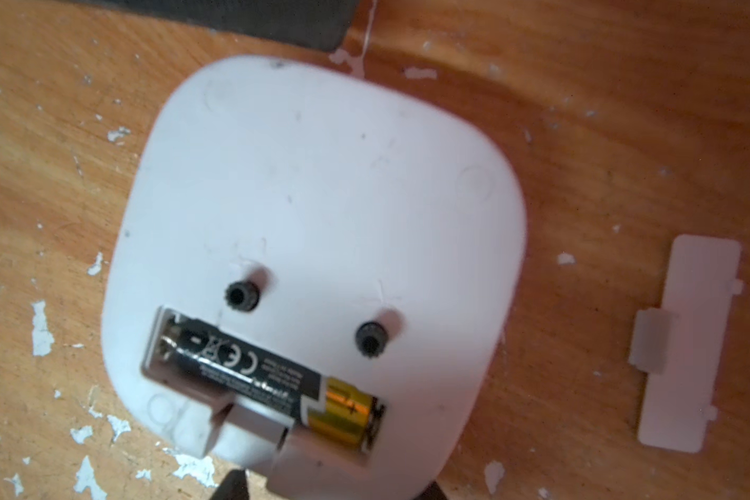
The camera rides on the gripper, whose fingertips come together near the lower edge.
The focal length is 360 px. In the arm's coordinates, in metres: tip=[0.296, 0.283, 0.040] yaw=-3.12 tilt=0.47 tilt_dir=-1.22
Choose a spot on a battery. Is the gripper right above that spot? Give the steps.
Battery: pixel (298, 395)
Spot straight below the gripper: (342, 444)
Gap right in the image ~ -0.005 m
Gap up in the image ~ 0.028 m
Image right, in the arm's axes = (cos(yaw), sin(yaw)) = (cos(-3.12), sin(-3.12)) = (-1.000, -0.022)
Image up, in the arm's axes = (-sin(yaw), cos(yaw)) = (0.022, -1.000)
Move = gap right * image right + gap up * image up = -0.005 * (-1.000, -0.022) + 0.028 * (0.022, -1.000) = (0.006, -0.028) m
Target = tip + move = (0.296, 0.283) + (0.006, -0.028) = (0.302, 0.255) m
Distance to move = sqrt(0.006**2 + (-0.028)**2) = 0.029 m
Lined up (within 0.02 m)? 0.029 >= 0.02, so no
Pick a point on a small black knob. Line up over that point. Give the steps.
Small black knob: pixel (241, 292)
Spot straight below the gripper: (342, 444)
Gap right in the image ~ -0.017 m
Gap up in the image ~ 0.049 m
Image right, in the arm's axes = (cos(yaw), sin(yaw)) = (cos(-3.12), sin(-3.12)) = (-1.000, -0.022)
Image up, in the arm's axes = (-sin(yaw), cos(yaw)) = (0.022, -1.000)
Move = gap right * image right + gap up * image up = -0.017 * (-1.000, -0.022) + 0.049 * (0.022, -1.000) = (0.018, -0.049) m
Target = tip + move = (0.296, 0.283) + (0.018, -0.049) = (0.314, 0.234) m
Distance to move = sqrt(0.018**2 + (-0.049)**2) = 0.052 m
Lined up before moving (within 0.02 m)? 0.052 >= 0.02, so no
